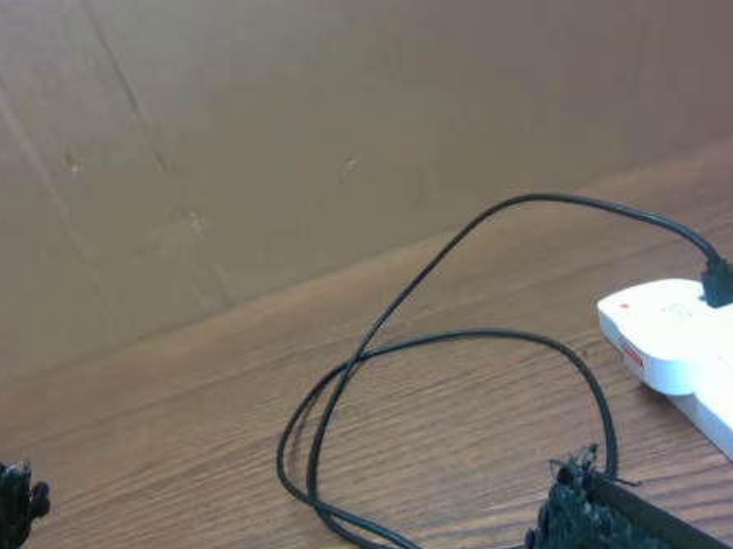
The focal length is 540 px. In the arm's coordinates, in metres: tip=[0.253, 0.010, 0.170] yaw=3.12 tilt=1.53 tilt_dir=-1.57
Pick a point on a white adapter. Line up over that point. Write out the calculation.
White adapter: pixel (718, 356)
Where the gripper would land: below the image
Error right in the image ≈ 0.165 m
Error up in the image ≈ 0.148 m
Image right, in the arm's axes = (cos(yaw), sin(yaw)) = (cos(3.12), sin(3.12)) = (-1.000, 0.022)
Image up, in the arm's axes = (-sin(yaw), cos(yaw)) = (-0.022, -1.000)
Move = error right * image right + error up * image up = 0.165 * (-1.000, 0.022) + 0.148 * (-0.022, -1.000) = (-0.168, -0.144) m
New position = tip + move = (0.253, 0.010) + (-0.168, -0.144) = (0.085, -0.134) m
Distance to move = sqrt((-0.168)^2 + (-0.144)^2) = 0.221 m
Lined up to begin with (within 0.02 m)? 0.221 >= 0.02, so no
